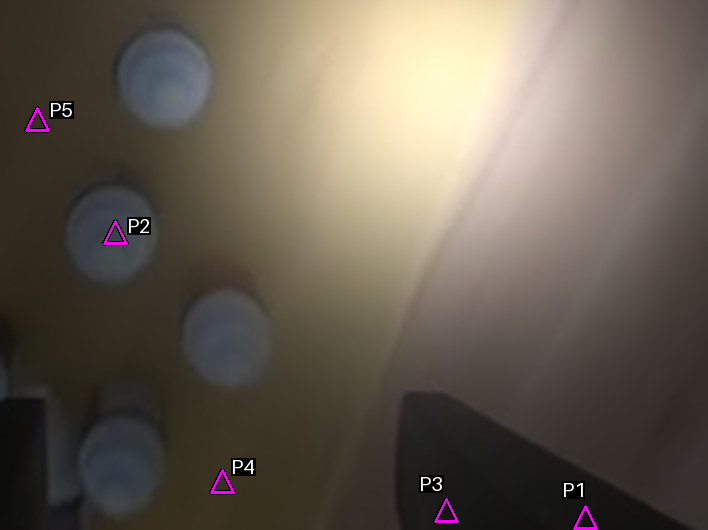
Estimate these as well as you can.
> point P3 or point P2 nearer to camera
point P3
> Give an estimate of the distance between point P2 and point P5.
0.049 m
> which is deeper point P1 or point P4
point P4
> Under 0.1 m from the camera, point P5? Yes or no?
no
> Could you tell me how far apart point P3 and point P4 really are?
0.186 m
